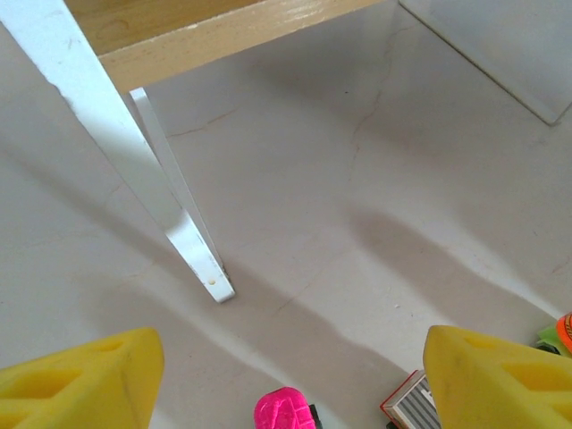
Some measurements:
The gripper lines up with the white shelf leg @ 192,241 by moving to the left.
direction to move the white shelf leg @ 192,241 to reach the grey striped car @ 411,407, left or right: right
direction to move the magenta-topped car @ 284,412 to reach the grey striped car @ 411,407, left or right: right
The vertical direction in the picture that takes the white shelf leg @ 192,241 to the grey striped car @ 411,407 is down.
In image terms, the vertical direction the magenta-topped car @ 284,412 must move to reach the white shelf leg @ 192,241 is up.
